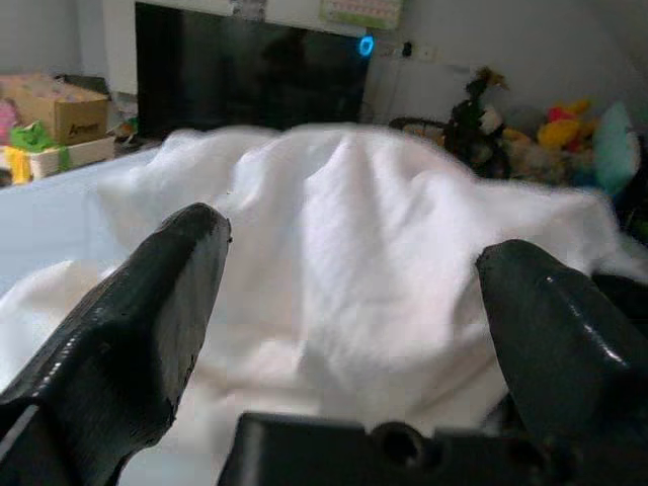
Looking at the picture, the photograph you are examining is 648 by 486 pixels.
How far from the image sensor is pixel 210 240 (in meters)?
0.090

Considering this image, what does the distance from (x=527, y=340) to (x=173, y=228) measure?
0.242 feet

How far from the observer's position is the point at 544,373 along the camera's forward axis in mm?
75

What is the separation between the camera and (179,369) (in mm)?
74

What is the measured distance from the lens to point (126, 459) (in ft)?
0.223

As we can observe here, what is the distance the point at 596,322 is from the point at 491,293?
0.103 feet

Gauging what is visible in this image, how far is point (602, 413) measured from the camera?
0.207ft

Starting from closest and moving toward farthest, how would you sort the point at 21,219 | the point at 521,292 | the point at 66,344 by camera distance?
the point at 66,344 < the point at 521,292 < the point at 21,219

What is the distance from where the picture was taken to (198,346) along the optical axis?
3.40 inches

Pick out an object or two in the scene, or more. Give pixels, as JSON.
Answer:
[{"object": "white cloth", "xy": [345, 222]}]

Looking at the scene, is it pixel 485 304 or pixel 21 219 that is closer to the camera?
pixel 485 304

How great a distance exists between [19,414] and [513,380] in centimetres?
8.5

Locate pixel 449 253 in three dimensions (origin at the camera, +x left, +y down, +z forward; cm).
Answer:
(-3.3, 0.4, 10.8)

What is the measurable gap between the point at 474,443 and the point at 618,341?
31 mm

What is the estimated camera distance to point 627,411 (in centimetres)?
6.1

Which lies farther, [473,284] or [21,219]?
[21,219]

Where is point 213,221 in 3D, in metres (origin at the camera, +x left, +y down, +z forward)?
(0.025, -0.004, 0.095)

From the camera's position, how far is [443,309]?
0.100 m
